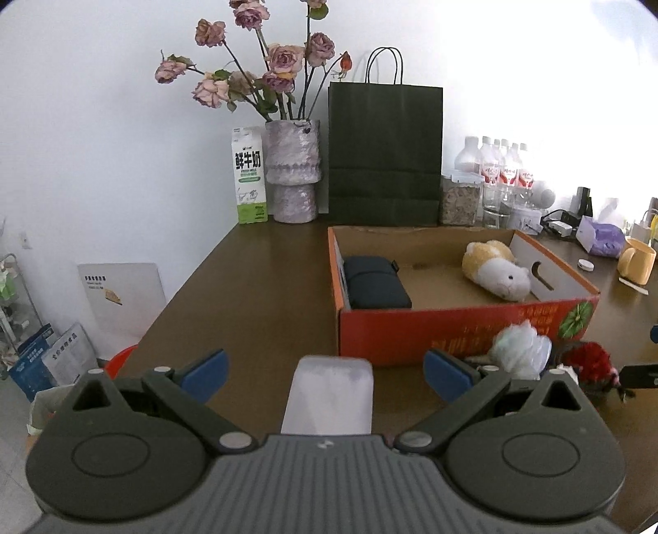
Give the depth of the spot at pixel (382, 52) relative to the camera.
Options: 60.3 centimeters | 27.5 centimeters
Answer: 60.3 centimeters
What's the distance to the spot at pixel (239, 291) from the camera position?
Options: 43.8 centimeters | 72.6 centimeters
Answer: 43.8 centimeters
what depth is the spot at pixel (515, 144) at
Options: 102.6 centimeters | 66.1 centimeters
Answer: 66.1 centimeters
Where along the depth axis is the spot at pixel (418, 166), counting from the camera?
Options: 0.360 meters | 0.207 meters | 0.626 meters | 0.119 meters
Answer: 0.626 meters
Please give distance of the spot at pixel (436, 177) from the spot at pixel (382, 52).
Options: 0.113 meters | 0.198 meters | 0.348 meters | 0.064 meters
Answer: 0.348 meters
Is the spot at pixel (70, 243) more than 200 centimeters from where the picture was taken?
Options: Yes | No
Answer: No
